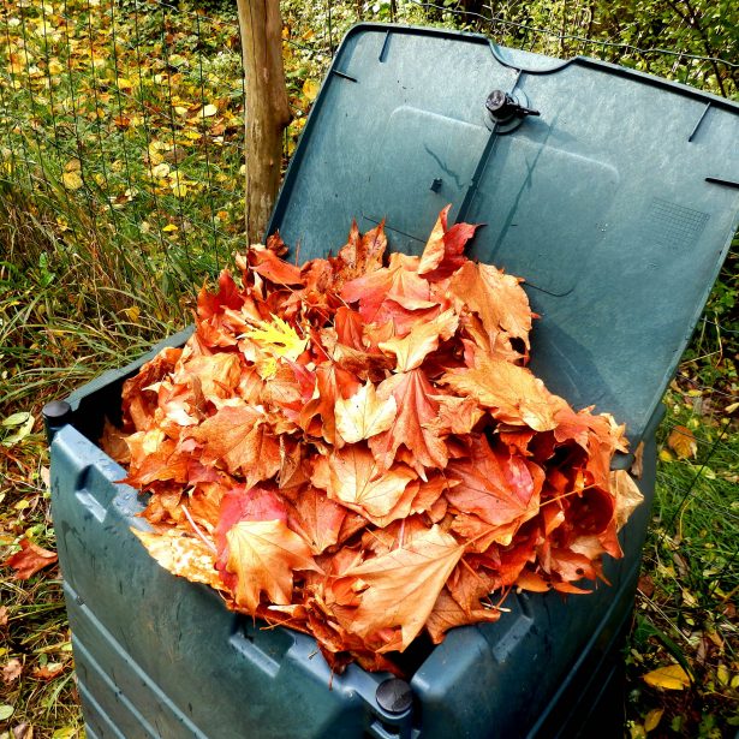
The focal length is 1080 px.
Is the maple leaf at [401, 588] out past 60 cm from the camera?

Yes

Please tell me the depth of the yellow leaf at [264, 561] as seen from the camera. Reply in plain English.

The camera's distance to the yellow leaf at [264, 561] comes out to 126 cm.

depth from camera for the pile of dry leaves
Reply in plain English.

The depth at the pile of dry leaves is 134 cm.

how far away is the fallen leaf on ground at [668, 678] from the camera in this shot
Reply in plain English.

The fallen leaf on ground at [668, 678] sits 193 cm from the camera.

